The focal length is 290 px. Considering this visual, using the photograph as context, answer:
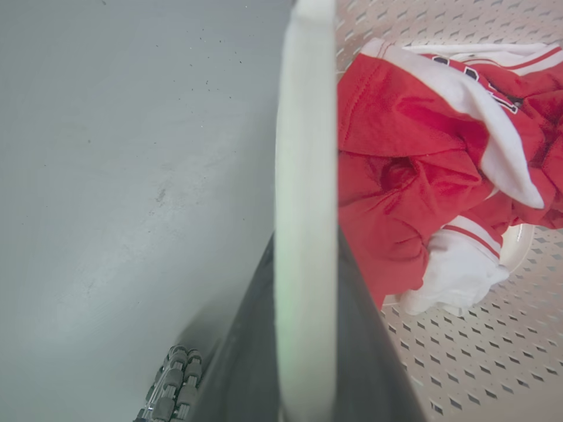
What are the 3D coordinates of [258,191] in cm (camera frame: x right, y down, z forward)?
(-3.5, -3.1, 45.3)

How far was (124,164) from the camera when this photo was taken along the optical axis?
16.77 inches

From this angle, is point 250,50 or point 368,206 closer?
point 368,206

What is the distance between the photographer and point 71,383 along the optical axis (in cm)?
45.5

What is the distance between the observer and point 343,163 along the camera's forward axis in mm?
189

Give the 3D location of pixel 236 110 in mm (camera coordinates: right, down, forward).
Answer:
(-66, -150, 433)

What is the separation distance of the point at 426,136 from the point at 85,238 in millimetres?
461

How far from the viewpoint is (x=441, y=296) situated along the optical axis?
0.731 feet

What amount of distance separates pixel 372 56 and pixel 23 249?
0.51 meters

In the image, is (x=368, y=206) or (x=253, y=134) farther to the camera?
(x=253, y=134)

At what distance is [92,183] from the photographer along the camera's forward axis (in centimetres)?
42.5

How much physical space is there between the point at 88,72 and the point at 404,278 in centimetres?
46.7

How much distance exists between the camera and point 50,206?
0.42 meters

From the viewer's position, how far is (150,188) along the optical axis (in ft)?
1.43

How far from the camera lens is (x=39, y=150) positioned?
0.41m

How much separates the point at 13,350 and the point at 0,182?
243 mm

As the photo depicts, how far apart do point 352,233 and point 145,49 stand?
40.2 centimetres

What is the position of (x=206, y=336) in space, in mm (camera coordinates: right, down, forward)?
(-118, 200, 475)

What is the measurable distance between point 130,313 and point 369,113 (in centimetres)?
45.1

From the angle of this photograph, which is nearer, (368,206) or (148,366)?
(368,206)

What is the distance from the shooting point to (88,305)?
44.6cm
